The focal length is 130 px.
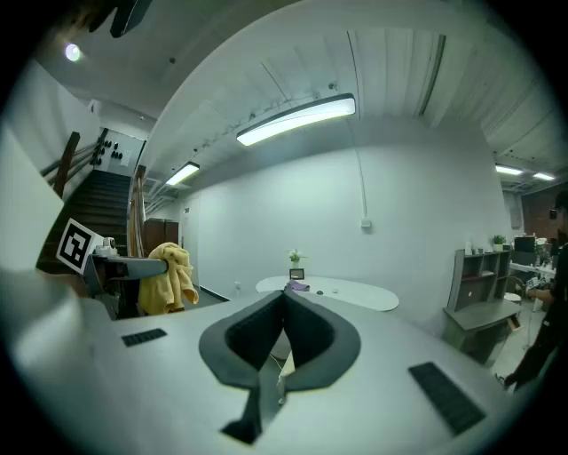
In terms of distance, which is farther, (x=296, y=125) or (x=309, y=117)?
(x=296, y=125)

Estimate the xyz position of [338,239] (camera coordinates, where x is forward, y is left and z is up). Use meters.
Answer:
(1.313, -0.561, -0.146)

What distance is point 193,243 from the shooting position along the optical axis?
8.505 ft

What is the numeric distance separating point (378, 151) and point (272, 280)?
1.758 m

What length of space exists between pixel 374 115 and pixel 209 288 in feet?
12.173

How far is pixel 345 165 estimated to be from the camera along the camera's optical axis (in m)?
1.299

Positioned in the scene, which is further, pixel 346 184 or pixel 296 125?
pixel 346 184

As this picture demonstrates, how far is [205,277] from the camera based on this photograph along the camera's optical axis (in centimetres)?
234.3

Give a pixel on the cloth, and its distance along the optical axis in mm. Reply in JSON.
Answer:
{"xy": [174, 281], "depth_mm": 198}

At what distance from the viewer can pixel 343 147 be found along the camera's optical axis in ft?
4.298

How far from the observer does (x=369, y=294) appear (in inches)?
35.04

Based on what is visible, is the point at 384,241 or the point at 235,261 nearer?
the point at 384,241

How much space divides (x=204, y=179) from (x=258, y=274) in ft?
7.266

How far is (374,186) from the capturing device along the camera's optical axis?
1168 mm

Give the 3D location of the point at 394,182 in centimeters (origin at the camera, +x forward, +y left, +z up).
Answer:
(107.2, -109.5, 42.3)

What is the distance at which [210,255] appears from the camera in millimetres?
2259

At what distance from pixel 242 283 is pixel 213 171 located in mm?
2140

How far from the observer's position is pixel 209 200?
2337mm
